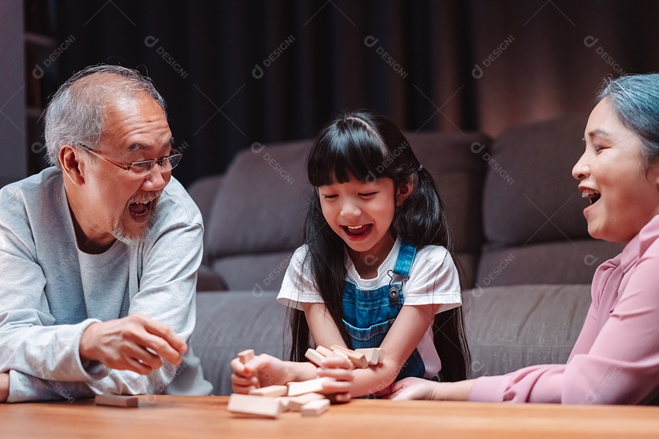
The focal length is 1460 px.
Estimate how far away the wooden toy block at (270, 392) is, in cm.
158.1
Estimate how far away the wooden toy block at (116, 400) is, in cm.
162.4
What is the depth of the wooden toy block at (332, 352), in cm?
166.7
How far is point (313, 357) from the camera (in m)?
1.657
